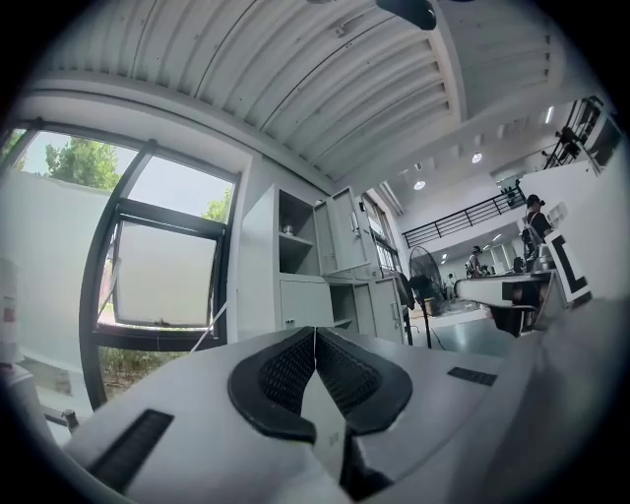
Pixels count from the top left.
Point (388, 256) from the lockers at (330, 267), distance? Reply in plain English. A straight line from point (388, 256) to the lockers at (330, 267) would be 4.51 metres long.
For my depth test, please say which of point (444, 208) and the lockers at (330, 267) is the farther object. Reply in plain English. Ranking point (444, 208) and the lockers at (330, 267) by depth, the farther comes out as point (444, 208).
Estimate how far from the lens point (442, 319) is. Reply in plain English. The depth of point (442, 319) is 3.18 metres.
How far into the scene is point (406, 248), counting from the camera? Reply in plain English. In camera coordinates, point (406, 248) has a depth of 5.85 metres.
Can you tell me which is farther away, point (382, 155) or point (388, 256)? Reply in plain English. Seen from the camera, of point (382, 155) and point (388, 256) the further one is point (388, 256).
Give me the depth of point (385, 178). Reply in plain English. The depth of point (385, 178) is 1.70 metres.
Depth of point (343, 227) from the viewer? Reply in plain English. The camera sees point (343, 227) at a depth of 0.71 metres.
